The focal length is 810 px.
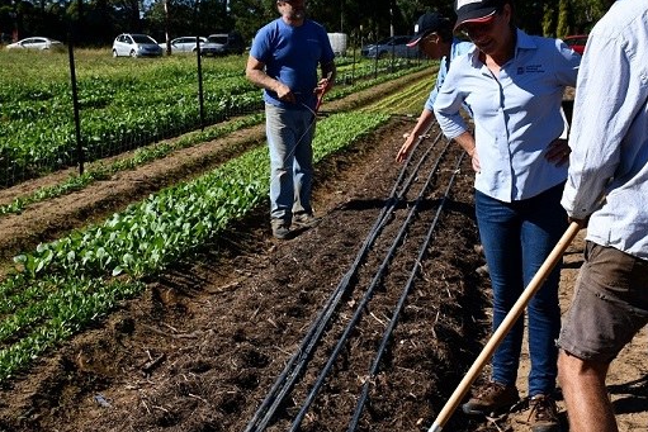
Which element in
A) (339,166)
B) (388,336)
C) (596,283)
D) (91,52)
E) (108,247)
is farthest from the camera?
(91,52)

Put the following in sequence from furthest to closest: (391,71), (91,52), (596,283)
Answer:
1. (91,52)
2. (391,71)
3. (596,283)

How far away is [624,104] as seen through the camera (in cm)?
226

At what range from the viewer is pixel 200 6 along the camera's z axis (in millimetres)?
52762

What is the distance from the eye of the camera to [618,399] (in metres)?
4.02

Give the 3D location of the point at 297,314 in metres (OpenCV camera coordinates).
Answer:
(-0.17, 0.62, 5.13)

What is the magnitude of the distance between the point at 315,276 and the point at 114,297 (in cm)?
138

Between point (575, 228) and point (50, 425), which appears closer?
point (575, 228)

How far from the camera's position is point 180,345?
518cm

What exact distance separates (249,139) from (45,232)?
5702mm

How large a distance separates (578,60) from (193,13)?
5073 centimetres

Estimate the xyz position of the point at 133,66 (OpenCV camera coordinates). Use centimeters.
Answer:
(-646, -508, 2726)

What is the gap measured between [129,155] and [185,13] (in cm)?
4230

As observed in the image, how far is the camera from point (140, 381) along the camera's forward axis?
461cm

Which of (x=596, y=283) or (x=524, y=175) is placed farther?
(x=524, y=175)

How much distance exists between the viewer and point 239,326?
494 centimetres

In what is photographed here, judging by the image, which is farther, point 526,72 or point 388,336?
point 388,336

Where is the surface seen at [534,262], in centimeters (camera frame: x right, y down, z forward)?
(94, 21, 364)

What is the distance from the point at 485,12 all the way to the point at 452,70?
49 cm

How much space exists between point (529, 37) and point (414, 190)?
16.0ft

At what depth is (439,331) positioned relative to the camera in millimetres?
4847

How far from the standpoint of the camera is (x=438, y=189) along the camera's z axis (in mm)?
8694

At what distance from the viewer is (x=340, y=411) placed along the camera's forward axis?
385 centimetres
